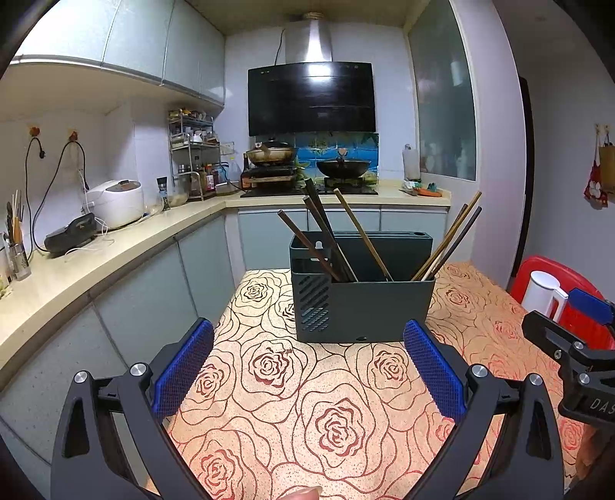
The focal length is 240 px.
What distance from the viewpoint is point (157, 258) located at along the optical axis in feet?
2.196

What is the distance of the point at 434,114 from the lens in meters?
1.099

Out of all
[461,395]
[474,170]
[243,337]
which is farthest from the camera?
[474,170]

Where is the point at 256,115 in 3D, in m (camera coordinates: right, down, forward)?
(-0.339, -0.942, 1.373)

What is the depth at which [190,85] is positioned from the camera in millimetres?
985

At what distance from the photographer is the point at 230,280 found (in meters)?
1.307

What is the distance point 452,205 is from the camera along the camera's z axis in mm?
1036

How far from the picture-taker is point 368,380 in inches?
11.22

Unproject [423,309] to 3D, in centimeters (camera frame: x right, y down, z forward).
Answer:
(17.7, 8.2, 32.3)

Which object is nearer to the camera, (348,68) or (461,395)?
(461,395)

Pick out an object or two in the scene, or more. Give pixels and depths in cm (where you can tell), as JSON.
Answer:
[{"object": "kitchen counter", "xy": [96, 253]}, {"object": "rice cooker", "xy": [117, 202], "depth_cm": 73.9}, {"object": "dark green utensil holder", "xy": [379, 307], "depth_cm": 32.6}, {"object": "rose-patterned table", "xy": [307, 403], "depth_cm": 25.7}]

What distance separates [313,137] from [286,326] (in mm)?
1468

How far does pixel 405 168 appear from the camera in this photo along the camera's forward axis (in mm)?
1487

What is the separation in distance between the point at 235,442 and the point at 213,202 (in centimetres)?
117.2

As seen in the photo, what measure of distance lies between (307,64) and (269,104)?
0.396 meters

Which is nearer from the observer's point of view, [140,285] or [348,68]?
[140,285]

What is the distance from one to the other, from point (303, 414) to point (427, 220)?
1.143 meters

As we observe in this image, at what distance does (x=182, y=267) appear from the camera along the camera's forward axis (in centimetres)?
81.9
